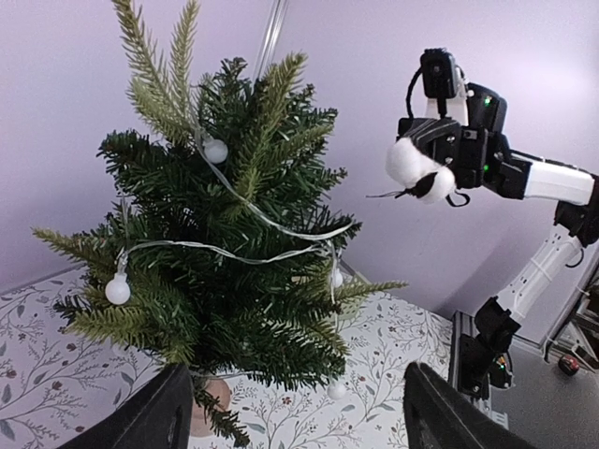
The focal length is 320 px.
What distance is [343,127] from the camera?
799 mm

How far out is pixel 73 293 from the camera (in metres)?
0.462

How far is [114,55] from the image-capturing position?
460 millimetres

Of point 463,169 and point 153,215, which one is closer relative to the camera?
point 153,215

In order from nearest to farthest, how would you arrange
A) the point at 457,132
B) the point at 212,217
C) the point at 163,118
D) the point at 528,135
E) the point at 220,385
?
the point at 163,118 → the point at 212,217 → the point at 457,132 → the point at 220,385 → the point at 528,135

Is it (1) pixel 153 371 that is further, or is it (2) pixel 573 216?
(2) pixel 573 216

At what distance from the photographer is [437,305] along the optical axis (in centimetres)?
78.4

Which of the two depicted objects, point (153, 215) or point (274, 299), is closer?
point (153, 215)

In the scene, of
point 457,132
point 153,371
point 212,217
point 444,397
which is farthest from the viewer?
point 153,371

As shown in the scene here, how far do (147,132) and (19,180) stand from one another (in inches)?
11.46

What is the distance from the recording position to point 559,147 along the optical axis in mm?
560

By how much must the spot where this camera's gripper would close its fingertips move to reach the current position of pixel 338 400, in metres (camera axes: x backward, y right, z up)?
(-0.334, 0.062, -0.222)

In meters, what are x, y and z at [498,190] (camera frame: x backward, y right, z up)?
(-0.359, 0.263, 0.039)

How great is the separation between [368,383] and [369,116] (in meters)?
0.607

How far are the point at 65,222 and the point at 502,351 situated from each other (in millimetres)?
866

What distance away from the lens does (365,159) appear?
79.3cm

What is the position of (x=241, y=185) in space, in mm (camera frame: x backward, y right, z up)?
(-180, -31, 20)

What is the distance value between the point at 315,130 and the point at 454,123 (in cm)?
16.1

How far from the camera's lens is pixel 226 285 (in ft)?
0.754

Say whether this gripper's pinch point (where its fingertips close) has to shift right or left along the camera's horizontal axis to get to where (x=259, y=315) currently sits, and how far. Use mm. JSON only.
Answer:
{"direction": "left", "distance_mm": 26}

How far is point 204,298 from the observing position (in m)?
0.227

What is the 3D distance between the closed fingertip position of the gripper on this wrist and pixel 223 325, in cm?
12.3

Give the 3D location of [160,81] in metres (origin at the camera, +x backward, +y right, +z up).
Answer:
(-0.153, -0.075, 0.076)

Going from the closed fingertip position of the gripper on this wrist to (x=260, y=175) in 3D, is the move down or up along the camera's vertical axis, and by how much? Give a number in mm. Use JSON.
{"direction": "up", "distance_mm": 81}

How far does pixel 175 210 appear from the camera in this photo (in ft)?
0.675

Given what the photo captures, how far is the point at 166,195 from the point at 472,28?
0.775 meters

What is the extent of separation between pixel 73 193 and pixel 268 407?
1.646ft
